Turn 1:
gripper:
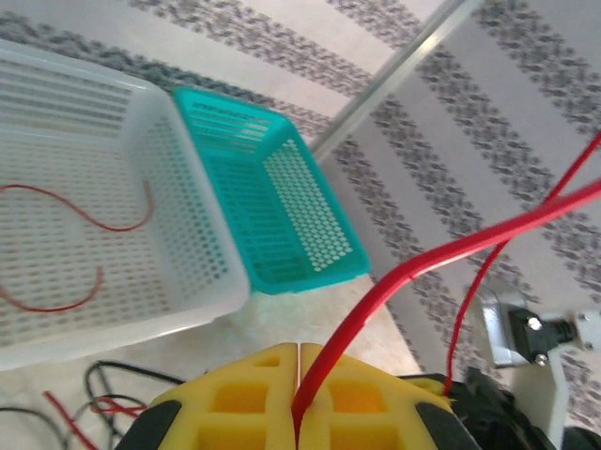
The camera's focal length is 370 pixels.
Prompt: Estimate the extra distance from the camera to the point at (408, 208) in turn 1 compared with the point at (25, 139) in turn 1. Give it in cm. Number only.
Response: 34.9

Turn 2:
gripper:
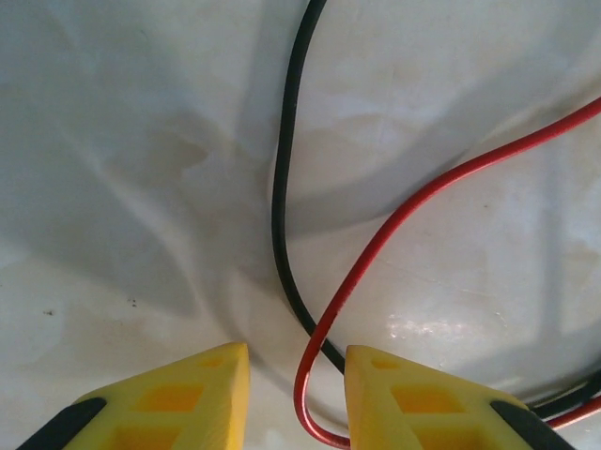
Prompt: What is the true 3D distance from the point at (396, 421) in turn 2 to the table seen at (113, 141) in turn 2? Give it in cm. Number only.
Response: 8.1

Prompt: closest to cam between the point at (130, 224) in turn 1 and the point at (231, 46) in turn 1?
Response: point at (130, 224) in turn 1

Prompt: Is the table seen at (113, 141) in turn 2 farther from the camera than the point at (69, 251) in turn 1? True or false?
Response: False

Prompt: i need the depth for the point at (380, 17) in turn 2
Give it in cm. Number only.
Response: 8.1

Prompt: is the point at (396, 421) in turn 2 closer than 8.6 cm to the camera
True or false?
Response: True

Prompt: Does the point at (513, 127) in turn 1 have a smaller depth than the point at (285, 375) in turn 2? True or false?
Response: False

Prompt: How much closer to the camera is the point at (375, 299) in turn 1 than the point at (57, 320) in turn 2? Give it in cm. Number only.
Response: 2.7

